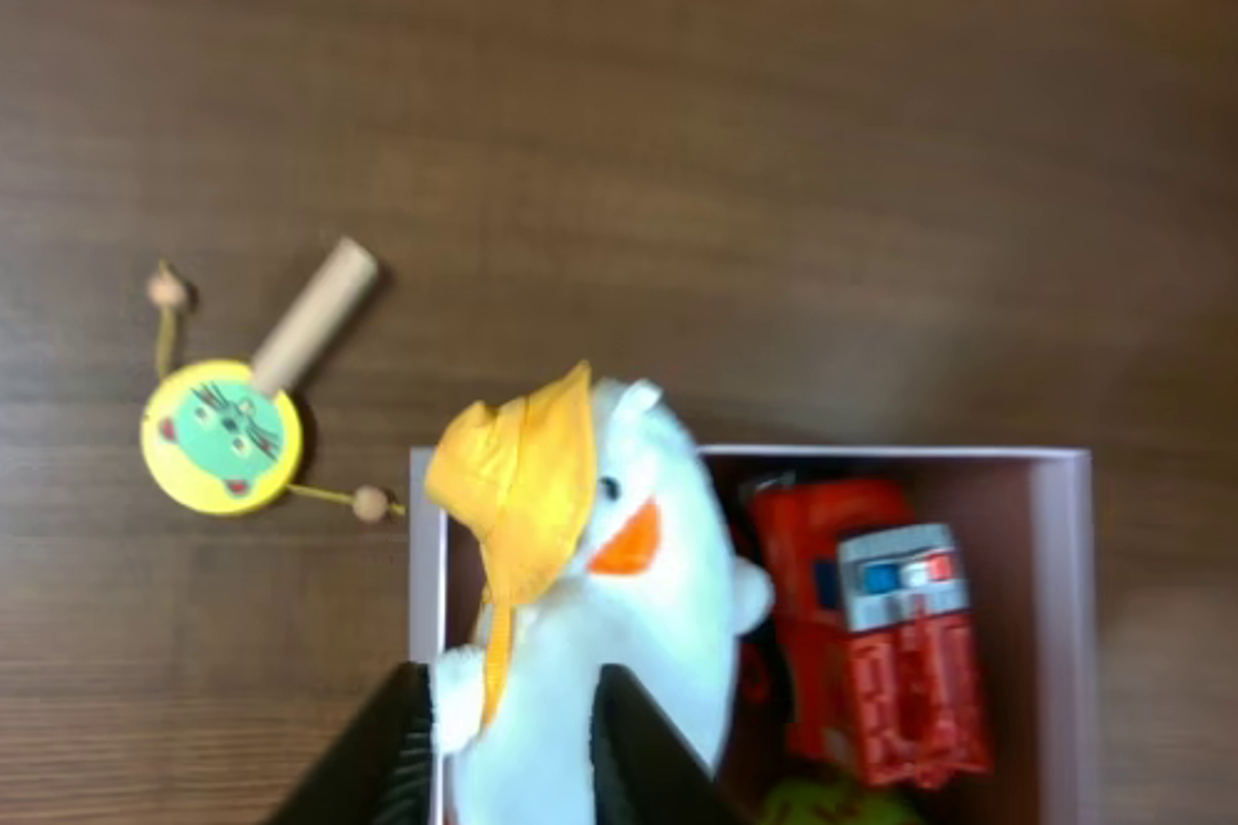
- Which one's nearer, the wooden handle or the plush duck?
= plush duck
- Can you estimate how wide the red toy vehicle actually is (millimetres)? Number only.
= 59
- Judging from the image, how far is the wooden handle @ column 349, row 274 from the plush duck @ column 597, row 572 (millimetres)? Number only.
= 143
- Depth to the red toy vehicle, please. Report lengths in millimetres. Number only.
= 247
